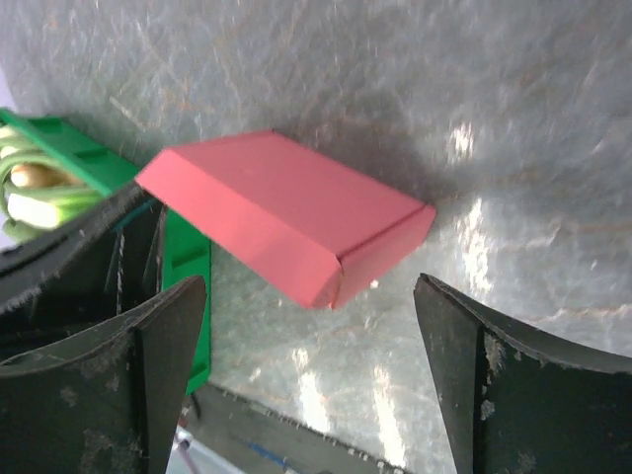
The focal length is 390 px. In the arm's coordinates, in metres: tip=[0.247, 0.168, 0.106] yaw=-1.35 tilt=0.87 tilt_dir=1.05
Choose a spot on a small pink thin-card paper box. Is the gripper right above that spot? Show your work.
Small pink thin-card paper box: at (321, 229)
Where the gripper would land: (321, 278)
Error right in the image ≈ -0.013 m
Error up in the image ≈ 0.013 m
Image right, in the arm's axes = (cos(yaw), sin(yaw)) = (cos(-1.35), sin(-1.35)) = (0.219, -0.976)
Image up, in the arm's axes = (-sin(yaw), cos(yaw)) = (0.976, 0.219)
Move = error right · image right + error up · image up = -0.013 · (0.219, -0.976) + 0.013 · (0.976, 0.219) = (0.010, 0.016) m
Goal = tip + move = (0.247, 0.168) + (0.010, 0.016) = (0.257, 0.184) m
Distance to move = √(0.010² + 0.016²) = 0.019 m
Lined up (within 0.02 m)? 0.019 < 0.02, so yes
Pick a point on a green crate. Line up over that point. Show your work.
Green crate: at (111, 168)
Where the gripper would land: (321, 278)
Error right in the image ≈ -0.315 m
Error up in the image ≈ 0.005 m
Image right, in the arm's axes = (cos(yaw), sin(yaw)) = (cos(-1.35), sin(-1.35)) = (0.219, -0.976)
Image up, in the arm's axes = (-sin(yaw), cos(yaw)) = (0.976, 0.219)
Move = error right · image right + error up · image up = -0.315 · (0.219, -0.976) + 0.005 · (0.976, 0.219) = (-0.064, 0.309) m
Goal = tip + move = (0.247, 0.168) + (-0.064, 0.309) = (0.183, 0.477) m
Distance to move = √((-0.064)² + 0.309²) = 0.316 m
Already lined up (within 0.02 m)? 0.316 ≥ 0.02, so no
